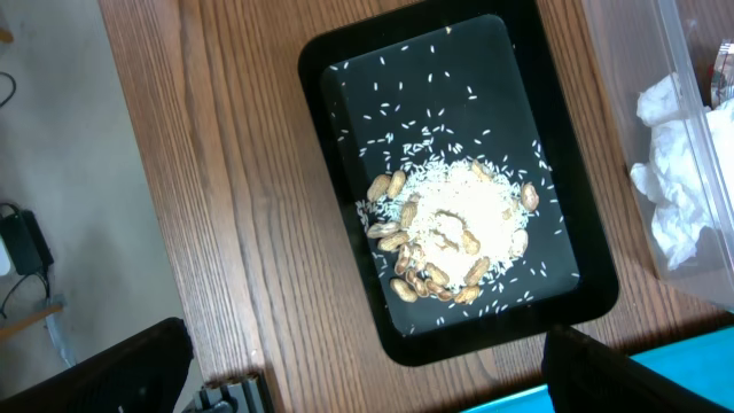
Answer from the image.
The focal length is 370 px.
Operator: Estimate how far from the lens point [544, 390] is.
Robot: 12.5 in
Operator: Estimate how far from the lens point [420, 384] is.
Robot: 13.1 in
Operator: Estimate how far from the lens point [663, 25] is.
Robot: 8.6 in
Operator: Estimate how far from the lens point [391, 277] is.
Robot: 12.9 in
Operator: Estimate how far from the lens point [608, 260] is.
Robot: 11.3 in
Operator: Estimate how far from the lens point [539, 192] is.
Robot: 12.5 in
